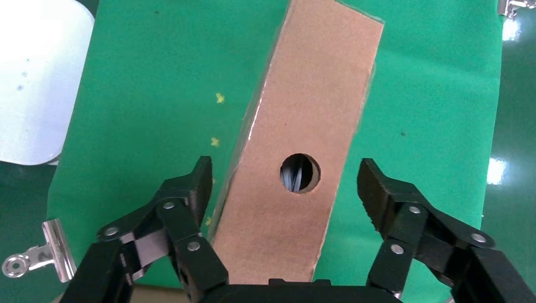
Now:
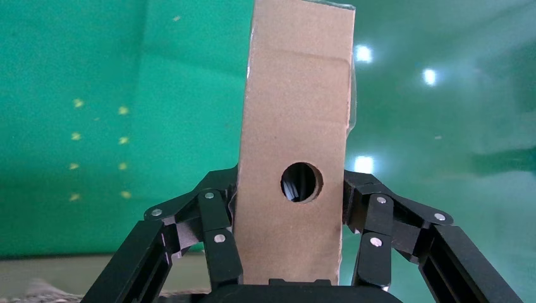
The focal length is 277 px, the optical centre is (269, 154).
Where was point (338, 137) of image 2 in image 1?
moved
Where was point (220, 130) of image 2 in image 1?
[393, 136]
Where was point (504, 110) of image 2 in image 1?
out of view
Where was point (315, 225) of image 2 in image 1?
moved
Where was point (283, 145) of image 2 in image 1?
moved
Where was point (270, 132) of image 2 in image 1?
moved
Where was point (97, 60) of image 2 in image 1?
[240, 36]
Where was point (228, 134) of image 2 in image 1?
[405, 142]
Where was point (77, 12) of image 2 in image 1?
out of view
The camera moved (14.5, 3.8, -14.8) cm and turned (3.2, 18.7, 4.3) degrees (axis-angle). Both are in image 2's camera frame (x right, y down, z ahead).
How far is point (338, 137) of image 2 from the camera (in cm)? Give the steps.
In image 1: it moved, so can't triangulate
Depth ≈ 13.3 cm
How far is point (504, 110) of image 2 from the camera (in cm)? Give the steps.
In image 1: out of view, so can't triangulate
Depth ≈ 95.9 cm
